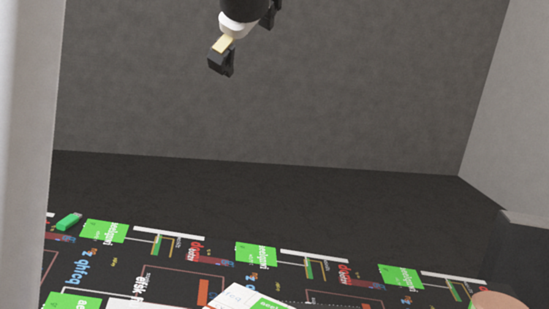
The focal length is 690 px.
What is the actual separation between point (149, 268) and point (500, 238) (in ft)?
4.886

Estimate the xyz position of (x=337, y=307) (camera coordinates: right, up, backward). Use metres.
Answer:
(0.083, -0.201, -0.911)

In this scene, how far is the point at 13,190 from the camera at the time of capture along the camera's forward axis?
42.6 centimetres

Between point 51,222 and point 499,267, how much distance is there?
1555 mm

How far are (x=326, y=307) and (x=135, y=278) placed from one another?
0.251m

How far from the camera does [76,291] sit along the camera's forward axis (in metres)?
0.842

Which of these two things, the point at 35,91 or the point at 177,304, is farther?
the point at 177,304

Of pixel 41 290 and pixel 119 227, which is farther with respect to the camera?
pixel 119 227

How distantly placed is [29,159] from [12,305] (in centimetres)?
10.4

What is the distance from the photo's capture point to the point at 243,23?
32.07 inches

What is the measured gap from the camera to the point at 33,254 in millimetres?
457

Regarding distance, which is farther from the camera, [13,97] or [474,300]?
[474,300]

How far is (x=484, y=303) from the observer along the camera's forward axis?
37.14 inches

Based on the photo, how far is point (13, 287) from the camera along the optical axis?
0.452m

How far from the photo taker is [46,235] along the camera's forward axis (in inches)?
37.69

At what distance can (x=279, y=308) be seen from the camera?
0.773m

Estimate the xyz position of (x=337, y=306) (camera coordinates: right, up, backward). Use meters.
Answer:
(0.083, -0.200, -0.914)
